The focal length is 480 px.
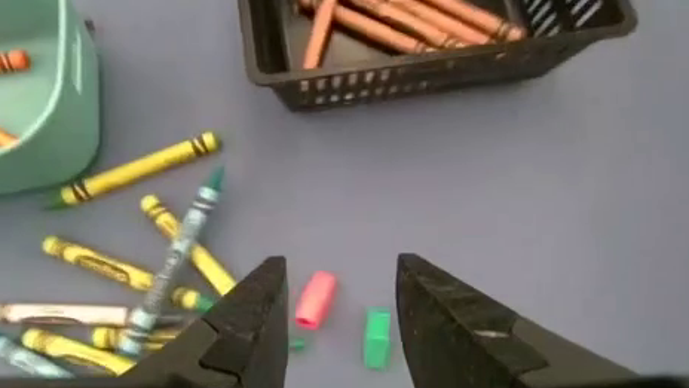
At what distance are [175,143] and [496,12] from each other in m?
0.18

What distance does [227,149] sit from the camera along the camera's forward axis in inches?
9.29

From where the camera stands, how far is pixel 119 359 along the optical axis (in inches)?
7.73

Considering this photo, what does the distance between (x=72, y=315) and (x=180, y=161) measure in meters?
0.09

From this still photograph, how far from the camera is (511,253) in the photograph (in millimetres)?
227

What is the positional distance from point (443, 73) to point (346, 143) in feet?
0.18

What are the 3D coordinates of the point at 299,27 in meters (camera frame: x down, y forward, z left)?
(-0.088, 0.258, 0.025)

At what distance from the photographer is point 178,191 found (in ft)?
0.75

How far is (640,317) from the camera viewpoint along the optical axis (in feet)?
0.72

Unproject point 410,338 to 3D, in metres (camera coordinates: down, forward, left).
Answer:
(0.028, 0.095, -0.013)

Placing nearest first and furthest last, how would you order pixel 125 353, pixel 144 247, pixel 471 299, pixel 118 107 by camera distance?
pixel 471 299
pixel 125 353
pixel 144 247
pixel 118 107

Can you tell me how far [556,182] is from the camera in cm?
23.9

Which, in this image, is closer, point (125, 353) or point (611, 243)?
point (125, 353)

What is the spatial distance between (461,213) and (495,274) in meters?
0.03

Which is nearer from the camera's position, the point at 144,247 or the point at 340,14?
the point at 144,247

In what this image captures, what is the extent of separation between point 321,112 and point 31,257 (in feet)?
0.51

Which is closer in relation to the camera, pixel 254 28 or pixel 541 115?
pixel 254 28

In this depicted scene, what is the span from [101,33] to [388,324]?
21.4 centimetres

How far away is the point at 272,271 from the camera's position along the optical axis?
0.310ft

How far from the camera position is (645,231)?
0.23 meters

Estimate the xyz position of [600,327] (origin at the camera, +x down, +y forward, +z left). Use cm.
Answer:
(5.7, 21.8, -10.9)

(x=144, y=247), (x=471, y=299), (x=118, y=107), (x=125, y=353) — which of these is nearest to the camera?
(x=471, y=299)

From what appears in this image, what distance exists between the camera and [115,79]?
0.25 m
